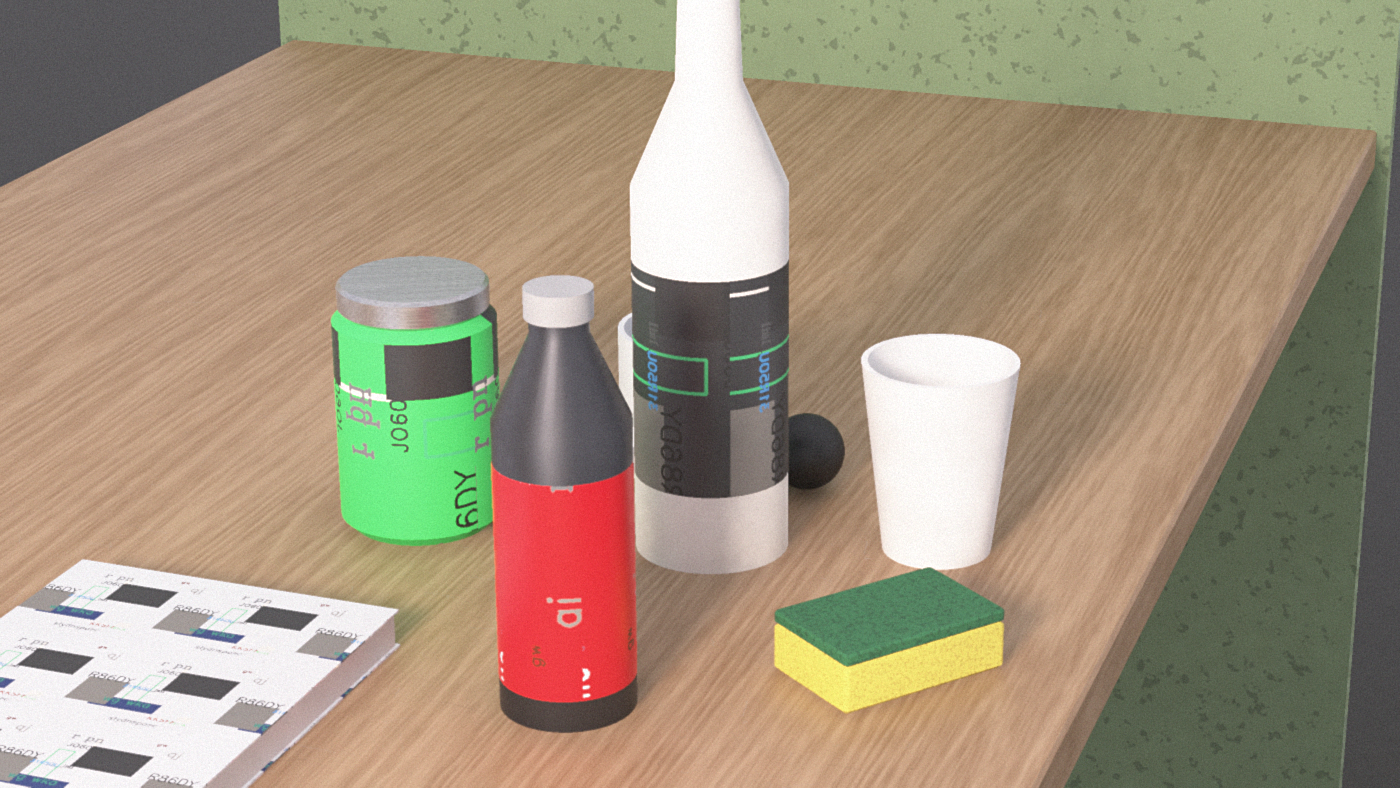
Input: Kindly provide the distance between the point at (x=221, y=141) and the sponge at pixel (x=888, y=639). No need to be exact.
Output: 1.0 m
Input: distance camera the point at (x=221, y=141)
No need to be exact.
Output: 2.1 m
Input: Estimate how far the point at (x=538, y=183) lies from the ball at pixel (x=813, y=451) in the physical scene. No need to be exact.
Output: 0.6 m
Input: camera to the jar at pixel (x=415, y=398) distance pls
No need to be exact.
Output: 1.4 m
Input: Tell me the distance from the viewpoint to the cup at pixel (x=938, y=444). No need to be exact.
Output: 1.4 m
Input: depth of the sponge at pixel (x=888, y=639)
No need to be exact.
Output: 1.3 m
